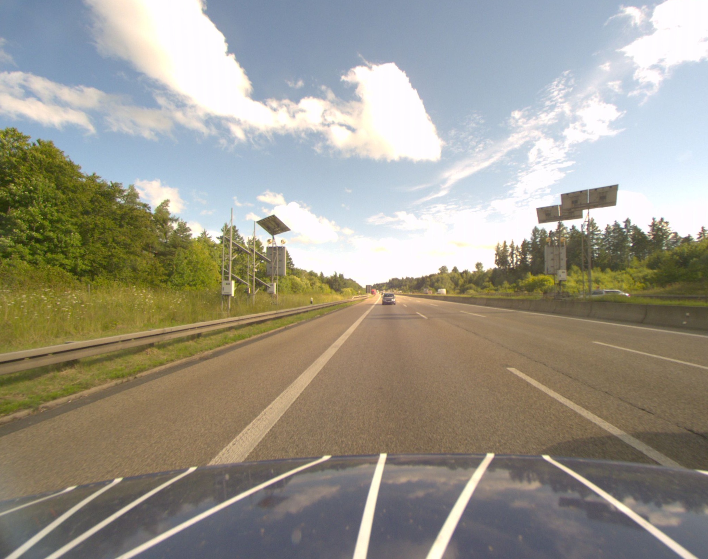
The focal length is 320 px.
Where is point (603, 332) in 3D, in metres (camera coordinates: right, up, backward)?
(9.09, -1.92, -10.58)

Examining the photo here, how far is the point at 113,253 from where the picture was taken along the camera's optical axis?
44.0 meters

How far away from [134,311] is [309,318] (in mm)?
9495

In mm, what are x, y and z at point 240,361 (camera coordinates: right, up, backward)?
(-2864, -2138, -8413)

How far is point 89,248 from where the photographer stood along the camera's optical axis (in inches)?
1730

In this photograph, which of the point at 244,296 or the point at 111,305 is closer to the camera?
the point at 111,305

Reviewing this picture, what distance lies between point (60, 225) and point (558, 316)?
48883 mm

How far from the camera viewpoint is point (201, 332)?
9.86m

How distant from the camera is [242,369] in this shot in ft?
24.4

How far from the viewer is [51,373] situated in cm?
564

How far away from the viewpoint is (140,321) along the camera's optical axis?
1264 cm

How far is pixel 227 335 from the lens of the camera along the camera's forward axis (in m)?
12.1

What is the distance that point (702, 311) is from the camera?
3279 mm

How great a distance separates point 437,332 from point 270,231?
49.1ft

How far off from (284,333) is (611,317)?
15.3 metres

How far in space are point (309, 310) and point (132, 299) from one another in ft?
35.3

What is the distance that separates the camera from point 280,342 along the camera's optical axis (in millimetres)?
11459

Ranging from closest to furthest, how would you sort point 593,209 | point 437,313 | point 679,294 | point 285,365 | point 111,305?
point 285,365 < point 111,305 < point 593,209 < point 437,313 < point 679,294

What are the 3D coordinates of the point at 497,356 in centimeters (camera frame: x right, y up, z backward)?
(360, -192, -744)

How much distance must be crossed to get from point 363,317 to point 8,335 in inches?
625

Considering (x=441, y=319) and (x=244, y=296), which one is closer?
(x=441, y=319)

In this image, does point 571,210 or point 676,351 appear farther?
point 571,210

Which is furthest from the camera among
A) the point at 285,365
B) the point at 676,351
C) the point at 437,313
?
the point at 437,313
